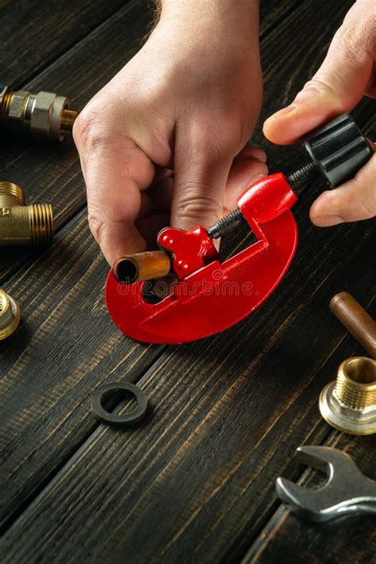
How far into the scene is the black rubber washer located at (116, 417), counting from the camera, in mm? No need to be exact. 522 mm.
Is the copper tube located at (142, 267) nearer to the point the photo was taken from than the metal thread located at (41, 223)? Yep.
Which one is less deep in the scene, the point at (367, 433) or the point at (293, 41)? The point at (367, 433).
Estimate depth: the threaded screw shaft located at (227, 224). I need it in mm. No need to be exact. 528 mm.
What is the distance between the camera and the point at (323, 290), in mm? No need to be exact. 568 mm.
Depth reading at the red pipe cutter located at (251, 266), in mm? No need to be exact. 550 mm.
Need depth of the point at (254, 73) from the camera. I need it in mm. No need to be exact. 595 mm.
